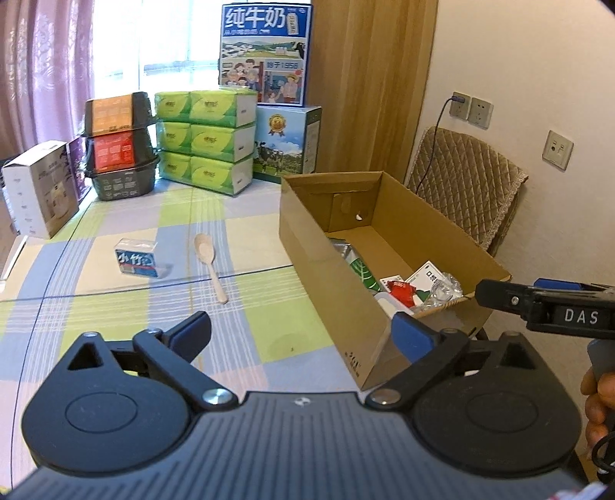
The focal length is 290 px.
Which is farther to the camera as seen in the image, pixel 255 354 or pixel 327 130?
pixel 327 130

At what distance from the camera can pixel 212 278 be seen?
0.442 m

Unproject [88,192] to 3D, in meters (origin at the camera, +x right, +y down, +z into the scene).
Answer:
(-0.596, -0.147, 0.627)

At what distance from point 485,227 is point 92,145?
1.070 metres

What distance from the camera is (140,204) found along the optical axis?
2.004 feet

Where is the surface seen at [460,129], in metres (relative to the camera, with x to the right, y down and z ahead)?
(0.539, -0.394, 0.812)

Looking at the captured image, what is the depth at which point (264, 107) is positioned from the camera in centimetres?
64.8

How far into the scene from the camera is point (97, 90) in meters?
1.064

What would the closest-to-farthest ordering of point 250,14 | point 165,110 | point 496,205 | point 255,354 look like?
point 255,354
point 250,14
point 165,110
point 496,205

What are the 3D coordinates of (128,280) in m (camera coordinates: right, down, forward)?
(-0.291, 0.060, 0.416)

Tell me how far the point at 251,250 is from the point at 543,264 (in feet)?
2.609

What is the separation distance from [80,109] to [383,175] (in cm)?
153.7

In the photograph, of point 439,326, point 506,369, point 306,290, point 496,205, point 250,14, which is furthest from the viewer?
point 496,205

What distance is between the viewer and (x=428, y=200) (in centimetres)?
92.3

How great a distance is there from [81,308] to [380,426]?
477 millimetres

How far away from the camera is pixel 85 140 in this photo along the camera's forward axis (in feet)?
1.684

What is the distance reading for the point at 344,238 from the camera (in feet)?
1.880

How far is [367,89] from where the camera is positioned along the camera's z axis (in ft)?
2.707

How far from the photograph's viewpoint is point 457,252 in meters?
0.394

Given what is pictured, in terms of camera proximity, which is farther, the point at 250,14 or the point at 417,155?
the point at 417,155

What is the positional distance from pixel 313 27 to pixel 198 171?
20.68 inches

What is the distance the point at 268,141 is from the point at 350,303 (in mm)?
526

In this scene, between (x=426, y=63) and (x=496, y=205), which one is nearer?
(x=496, y=205)
